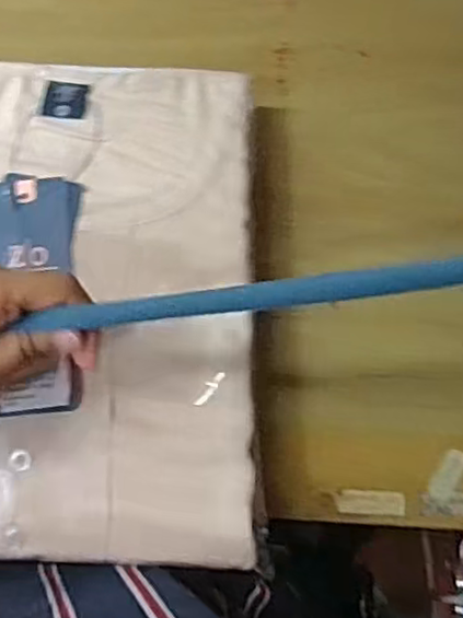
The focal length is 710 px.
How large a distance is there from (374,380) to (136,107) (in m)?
0.213

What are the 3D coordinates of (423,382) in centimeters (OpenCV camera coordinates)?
(11.0, 4.0, 45.4)

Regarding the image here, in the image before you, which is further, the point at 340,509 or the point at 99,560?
the point at 340,509

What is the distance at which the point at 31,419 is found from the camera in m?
0.343

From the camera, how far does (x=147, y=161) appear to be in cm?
37.6

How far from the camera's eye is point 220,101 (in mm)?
392

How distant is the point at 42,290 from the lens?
10.38 inches

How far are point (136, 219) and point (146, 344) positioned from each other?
6.5 cm

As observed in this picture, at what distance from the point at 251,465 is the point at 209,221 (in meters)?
0.121

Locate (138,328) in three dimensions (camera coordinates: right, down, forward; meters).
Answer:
(-0.047, 0.009, 0.357)

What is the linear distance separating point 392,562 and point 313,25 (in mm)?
1014

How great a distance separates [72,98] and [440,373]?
26.8 cm

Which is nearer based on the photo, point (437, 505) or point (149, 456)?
point (149, 456)

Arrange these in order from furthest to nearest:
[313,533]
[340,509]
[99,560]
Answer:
[313,533], [340,509], [99,560]

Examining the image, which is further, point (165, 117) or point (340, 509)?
point (340, 509)

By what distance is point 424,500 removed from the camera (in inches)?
17.49

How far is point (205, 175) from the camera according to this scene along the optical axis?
378mm

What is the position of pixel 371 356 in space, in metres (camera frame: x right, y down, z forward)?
(0.080, 0.025, 0.450)

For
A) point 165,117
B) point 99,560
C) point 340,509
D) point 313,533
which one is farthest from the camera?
point 313,533

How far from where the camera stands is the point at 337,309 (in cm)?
44.6

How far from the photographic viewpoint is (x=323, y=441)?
439mm

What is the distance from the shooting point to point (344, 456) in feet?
1.443

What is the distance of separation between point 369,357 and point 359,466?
0.204ft
